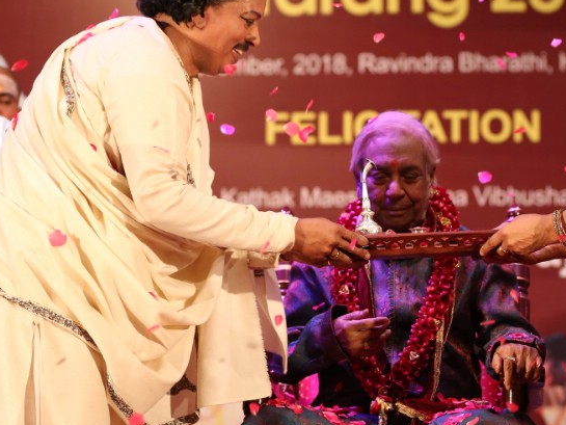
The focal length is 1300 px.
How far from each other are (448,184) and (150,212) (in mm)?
2459

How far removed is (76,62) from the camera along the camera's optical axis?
337 cm

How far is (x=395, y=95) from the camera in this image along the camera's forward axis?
18.2ft

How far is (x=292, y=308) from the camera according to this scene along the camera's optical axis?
4211 mm

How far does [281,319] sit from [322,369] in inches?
18.3

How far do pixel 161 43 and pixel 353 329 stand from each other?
3.44 ft

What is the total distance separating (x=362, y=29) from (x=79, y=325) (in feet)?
9.07

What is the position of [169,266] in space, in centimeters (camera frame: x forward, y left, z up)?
(336, 29, -14)

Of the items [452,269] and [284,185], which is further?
[284,185]

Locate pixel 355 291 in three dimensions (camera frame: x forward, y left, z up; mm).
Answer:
(4153, -233, -253)

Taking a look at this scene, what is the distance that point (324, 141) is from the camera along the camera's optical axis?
5.56 meters

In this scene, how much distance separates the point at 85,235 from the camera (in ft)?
10.7

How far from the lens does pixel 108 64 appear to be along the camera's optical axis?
3.31 metres

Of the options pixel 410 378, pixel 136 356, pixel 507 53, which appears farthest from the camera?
pixel 507 53

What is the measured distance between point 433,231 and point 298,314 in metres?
0.52

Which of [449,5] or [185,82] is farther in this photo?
[449,5]

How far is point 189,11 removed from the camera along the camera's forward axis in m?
3.51

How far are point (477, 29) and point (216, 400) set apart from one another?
2.70 m

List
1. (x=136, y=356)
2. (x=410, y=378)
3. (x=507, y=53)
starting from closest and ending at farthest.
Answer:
(x=136, y=356)
(x=410, y=378)
(x=507, y=53)

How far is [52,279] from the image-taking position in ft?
10.6

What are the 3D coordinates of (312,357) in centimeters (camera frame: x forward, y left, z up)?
(396, -9, -44)

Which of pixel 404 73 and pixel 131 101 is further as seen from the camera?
pixel 404 73

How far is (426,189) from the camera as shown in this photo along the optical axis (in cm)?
417
